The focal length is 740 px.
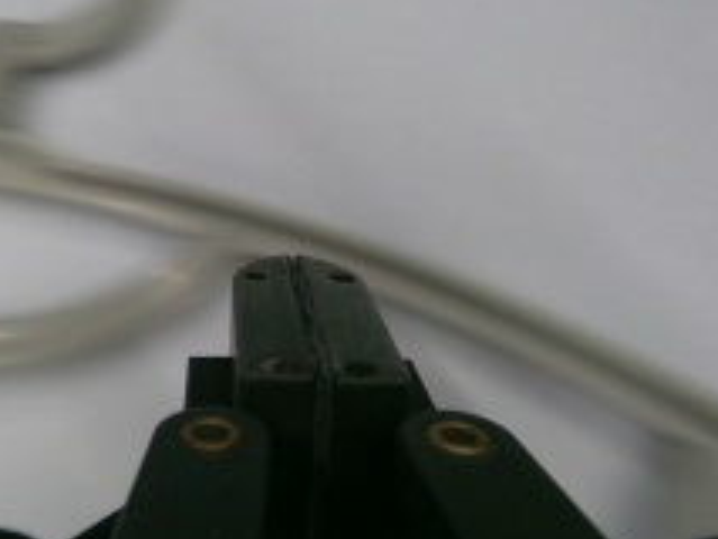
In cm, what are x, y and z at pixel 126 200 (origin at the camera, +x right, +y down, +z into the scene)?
(-5.3, -1.6, 16.0)

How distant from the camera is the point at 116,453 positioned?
139 millimetres

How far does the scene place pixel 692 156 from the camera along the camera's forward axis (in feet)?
0.653

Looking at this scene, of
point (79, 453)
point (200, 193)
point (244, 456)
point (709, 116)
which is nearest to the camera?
point (244, 456)

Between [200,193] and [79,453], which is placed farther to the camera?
[200,193]

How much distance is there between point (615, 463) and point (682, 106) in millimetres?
96

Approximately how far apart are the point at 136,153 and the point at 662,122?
0.132 metres

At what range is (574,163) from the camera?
0.626ft

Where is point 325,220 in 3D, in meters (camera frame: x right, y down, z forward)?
(-0.008, -0.011, 0.169)

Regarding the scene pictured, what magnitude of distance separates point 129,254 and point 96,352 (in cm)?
2.3

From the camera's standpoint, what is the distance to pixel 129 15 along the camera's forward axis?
17.9 cm

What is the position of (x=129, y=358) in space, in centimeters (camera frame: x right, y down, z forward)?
(-4.8, 1.9, 14.7)

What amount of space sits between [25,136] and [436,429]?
0.426 feet

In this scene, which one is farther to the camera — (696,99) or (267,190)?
(696,99)

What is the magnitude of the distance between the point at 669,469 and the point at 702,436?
0.037 ft

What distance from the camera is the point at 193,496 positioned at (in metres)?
0.059

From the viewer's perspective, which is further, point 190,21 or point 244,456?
point 190,21

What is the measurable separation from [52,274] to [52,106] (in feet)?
0.143

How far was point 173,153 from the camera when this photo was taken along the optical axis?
16.7 centimetres

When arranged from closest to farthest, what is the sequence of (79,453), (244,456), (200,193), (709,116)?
1. (244,456)
2. (79,453)
3. (200,193)
4. (709,116)

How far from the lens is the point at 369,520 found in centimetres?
7.7

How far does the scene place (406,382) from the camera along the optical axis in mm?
78

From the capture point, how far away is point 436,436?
0.072 meters
